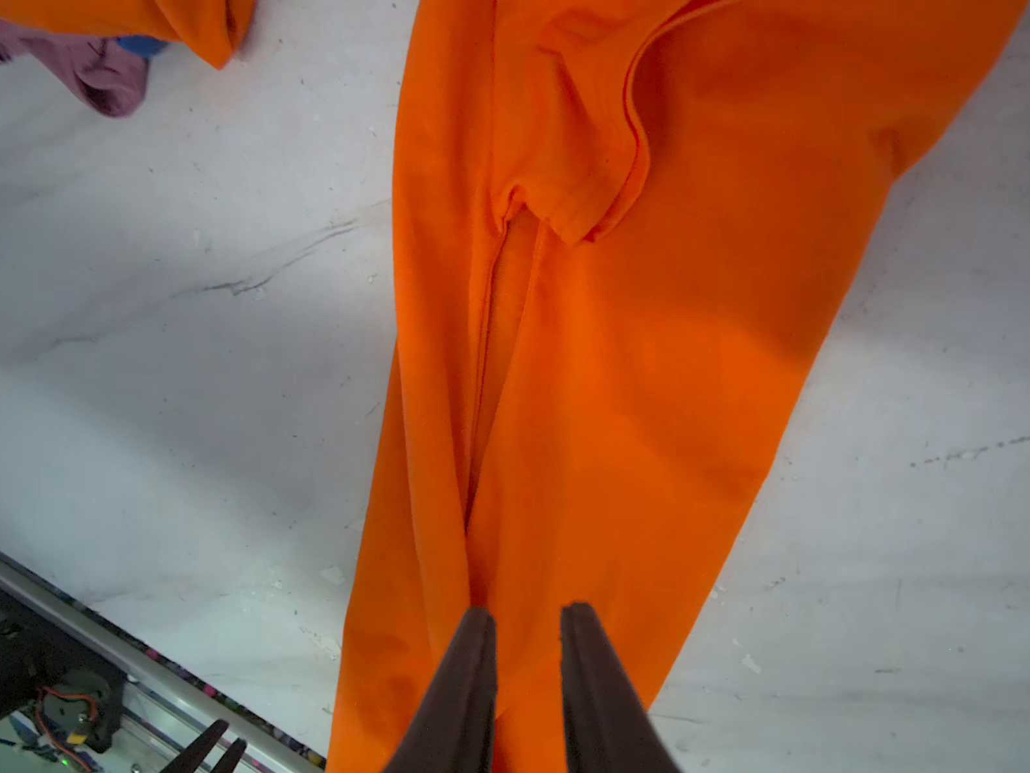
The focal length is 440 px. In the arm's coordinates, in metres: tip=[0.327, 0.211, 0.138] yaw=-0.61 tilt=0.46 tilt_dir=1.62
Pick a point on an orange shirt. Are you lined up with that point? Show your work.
Orange shirt: pixel (649, 166)
Spot straight below the gripper: (598, 472)
Offset right in the image ≈ 0.020 m
Offset up in the image ≈ 0.120 m
Image right, in the arm's axes = (cos(yaw), sin(yaw)) = (cos(-0.61), sin(-0.61)) = (0.820, -0.573)
Image up, in the arm's axes = (-sin(yaw), cos(yaw)) = (0.573, 0.820)
Move = offset right * image right + offset up * image up = 0.020 * (0.820, -0.573) + 0.120 * (0.573, 0.820) = (0.085, 0.087) m
Goal = tip + move = (0.327, 0.211) + (0.085, 0.087) = (0.412, 0.298) m
Distance to move = sqrt(0.085^2 + 0.087^2) = 0.122 m
Lined up (within 0.02 m)? 0.122 >= 0.02, so no
